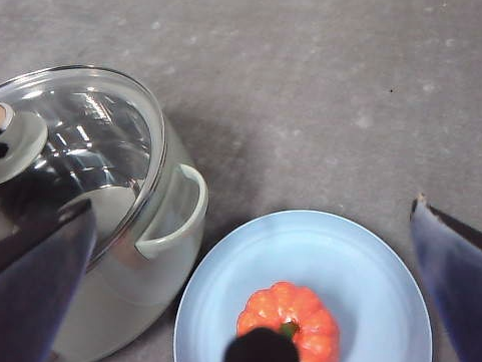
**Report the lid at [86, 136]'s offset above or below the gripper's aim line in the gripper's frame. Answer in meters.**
down: 0.103 meters

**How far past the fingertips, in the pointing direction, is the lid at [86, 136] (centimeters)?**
30.2 centimeters

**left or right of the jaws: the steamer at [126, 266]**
left

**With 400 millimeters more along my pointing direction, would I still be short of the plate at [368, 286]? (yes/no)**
no

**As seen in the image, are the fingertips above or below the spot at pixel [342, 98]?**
below

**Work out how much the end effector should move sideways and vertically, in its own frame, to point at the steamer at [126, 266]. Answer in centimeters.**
left: 8.9 centimeters, down: 13.5 centimeters

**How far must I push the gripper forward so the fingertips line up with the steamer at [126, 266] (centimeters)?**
14.5 centimeters

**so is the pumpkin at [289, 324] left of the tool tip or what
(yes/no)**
no

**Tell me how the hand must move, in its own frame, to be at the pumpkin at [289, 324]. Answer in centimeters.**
right: 2.5 centimeters, down: 17.7 centimeters, forward: 13.4 centimeters

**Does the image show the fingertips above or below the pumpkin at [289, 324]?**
above

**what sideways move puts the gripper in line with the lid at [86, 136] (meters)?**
left: 0.167 meters

